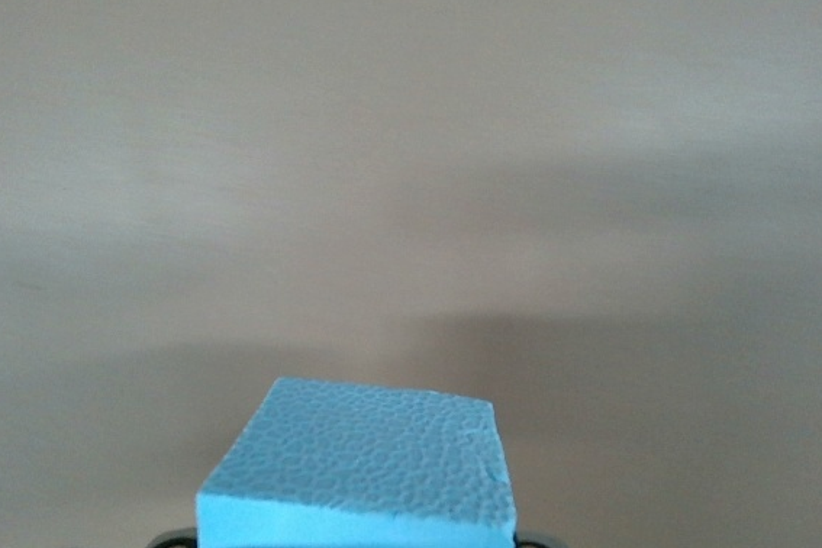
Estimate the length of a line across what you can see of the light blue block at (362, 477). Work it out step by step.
True size: about 6.1 cm
Edge pixels: (207, 478), (507, 477)
Apparent size = sqrt((507 - 207)^2 + (478 - 477)^2) = 300 px
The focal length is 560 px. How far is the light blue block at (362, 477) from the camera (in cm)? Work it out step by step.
Depth = focal length * true size / apparent size = 560 * 6.1 / 300 = 11.4 cm
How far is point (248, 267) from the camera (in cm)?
24.9
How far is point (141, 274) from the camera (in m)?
0.250
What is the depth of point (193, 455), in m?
0.267
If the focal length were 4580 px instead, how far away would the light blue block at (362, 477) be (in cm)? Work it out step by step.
Depth = focal length * true size / apparent size = 4580 * 6.1 / 300 = 93.1 cm
